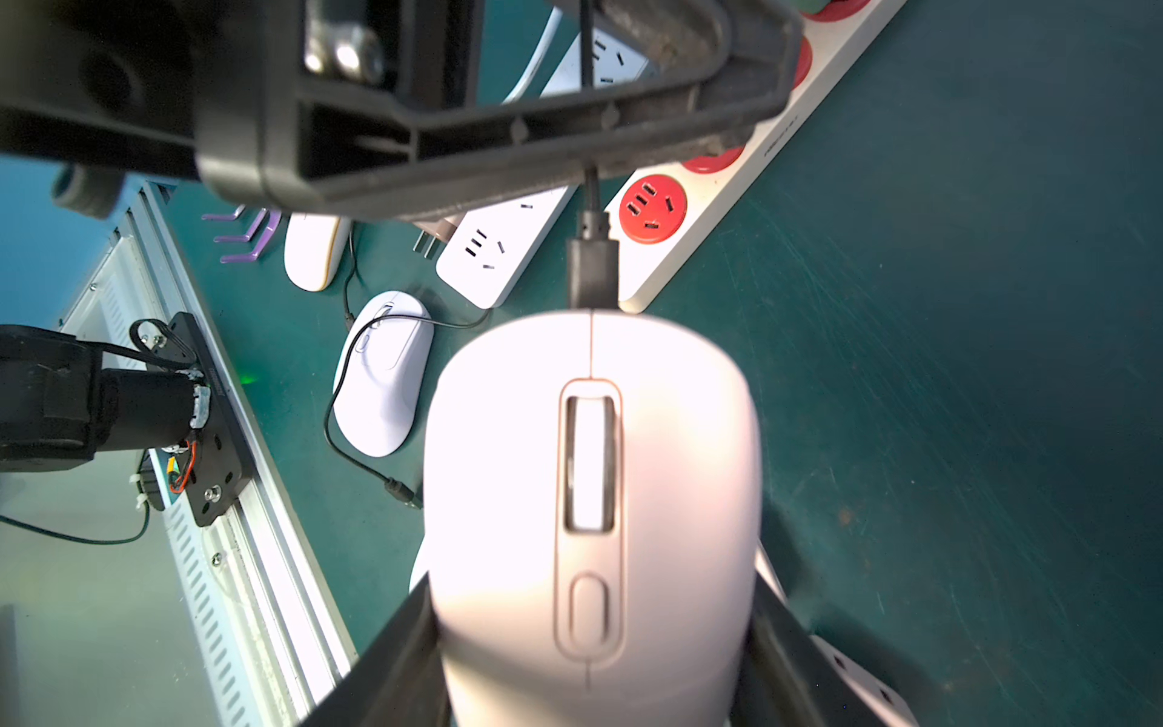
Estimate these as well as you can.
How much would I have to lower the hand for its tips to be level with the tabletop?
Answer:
about 13.7 centimetres
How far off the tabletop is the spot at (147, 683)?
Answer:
about 0.0 centimetres
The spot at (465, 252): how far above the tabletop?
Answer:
about 3.7 centimetres
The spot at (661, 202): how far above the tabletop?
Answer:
about 3.5 centimetres
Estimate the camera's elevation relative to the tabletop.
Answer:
about 23.4 centimetres
